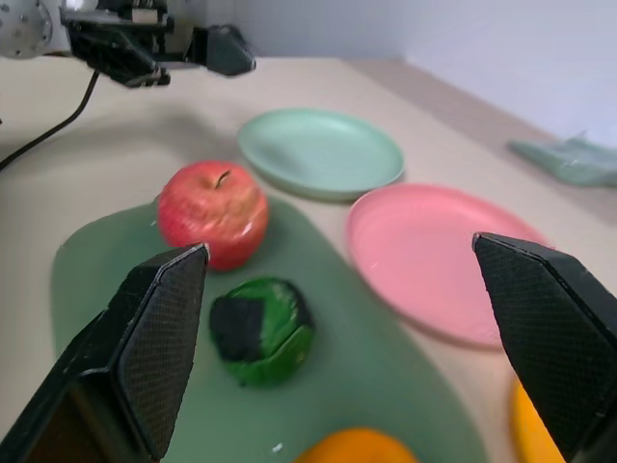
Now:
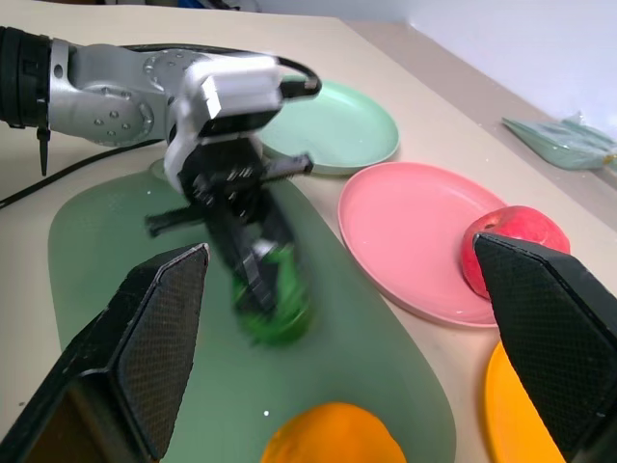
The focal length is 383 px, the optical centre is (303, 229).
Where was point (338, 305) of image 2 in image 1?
[350, 328]
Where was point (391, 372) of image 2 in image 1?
[411, 399]
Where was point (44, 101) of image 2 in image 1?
moved
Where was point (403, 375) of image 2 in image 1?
[424, 402]
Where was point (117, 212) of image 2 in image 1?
[120, 243]
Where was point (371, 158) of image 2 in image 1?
[376, 182]
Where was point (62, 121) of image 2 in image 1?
moved
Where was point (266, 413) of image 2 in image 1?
[275, 449]
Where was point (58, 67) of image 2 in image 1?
moved
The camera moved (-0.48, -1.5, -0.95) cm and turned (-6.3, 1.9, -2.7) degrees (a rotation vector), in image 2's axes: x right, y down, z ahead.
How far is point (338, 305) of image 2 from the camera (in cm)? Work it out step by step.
Match in image 1: (350, 328)
Lens distortion: small
With the camera's turn undone = (350, 328) rotated by (6.3, -1.9, 2.7) degrees = (333, 286)
Shift in y = 286 - 305 = -19 px
Pixels from centre = 286 - 229 = 57 px
Depth = (focal length * move down - pixels from centre * move ahead) / shift = (383 * (-1.5) - 57 * (-0.95)) / (-19) = (-574.5 - (-54.15)) / (-19) = -520.35 / (-19) = 27.4 cm
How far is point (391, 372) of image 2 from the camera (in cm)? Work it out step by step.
Match in image 1: (411, 399)
Lens distortion: small
With the camera's turn undone = (411, 399) rotated by (6.3, -1.9, 2.7) degrees = (387, 354)
Shift in y = 354 - 372 = -18 px
Pixels from centre = 354 - 229 = 125 px
Depth = (focal length * move down - pixels from centre * move ahead) / shift = (383 * (-1.5) - 125 * (-0.95)) / (-18) = (-574.5 - (-118.75)) / (-18) = -455.75 / (-18) = 25.3 cm
